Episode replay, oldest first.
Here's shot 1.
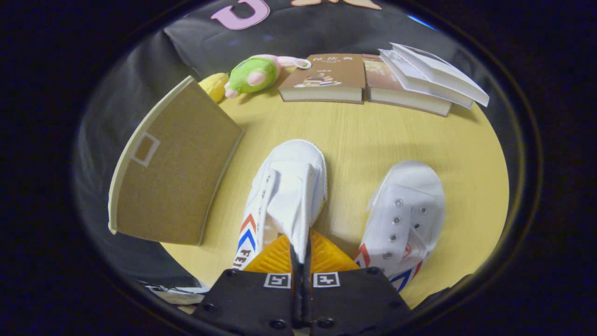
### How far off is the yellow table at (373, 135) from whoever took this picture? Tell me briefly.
0.201 m from the camera.

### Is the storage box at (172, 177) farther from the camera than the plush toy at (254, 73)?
No.

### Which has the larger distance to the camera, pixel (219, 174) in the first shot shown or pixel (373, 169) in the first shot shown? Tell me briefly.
Looks like pixel (219, 174) in the first shot shown.

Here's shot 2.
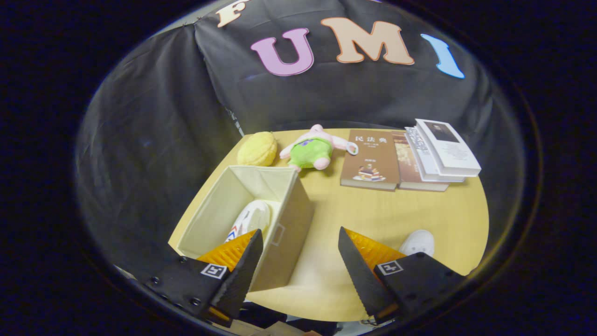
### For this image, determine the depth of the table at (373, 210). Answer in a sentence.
It's roughly 0.354 m from the lens.

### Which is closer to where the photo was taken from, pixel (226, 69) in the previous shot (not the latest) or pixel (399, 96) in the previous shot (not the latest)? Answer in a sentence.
Pixel (399, 96) in the previous shot (not the latest) is in front.

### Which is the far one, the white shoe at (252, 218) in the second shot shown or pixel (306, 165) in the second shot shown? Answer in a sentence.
Pixel (306, 165) in the second shot shown, it's more distant.

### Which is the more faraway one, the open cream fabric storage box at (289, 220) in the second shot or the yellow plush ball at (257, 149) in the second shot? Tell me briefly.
The yellow plush ball, by depth.

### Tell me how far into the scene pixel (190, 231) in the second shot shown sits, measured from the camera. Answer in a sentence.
Pixel (190, 231) in the second shot shown sits about 0.254 m away.

